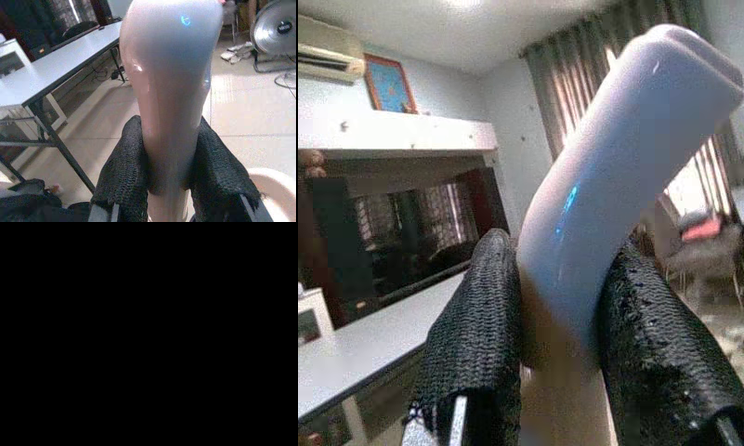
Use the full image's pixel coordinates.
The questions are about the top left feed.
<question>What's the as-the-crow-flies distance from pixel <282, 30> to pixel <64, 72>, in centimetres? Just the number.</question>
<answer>140</answer>
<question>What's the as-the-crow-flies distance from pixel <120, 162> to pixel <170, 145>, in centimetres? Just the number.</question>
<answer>2</answer>
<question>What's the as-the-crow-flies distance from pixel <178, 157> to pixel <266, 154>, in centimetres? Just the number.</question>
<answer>99</answer>
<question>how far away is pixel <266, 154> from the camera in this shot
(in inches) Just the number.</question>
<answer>34</answer>
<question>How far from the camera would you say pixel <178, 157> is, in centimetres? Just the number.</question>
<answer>6</answer>
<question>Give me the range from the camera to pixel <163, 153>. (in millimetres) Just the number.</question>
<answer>63</answer>
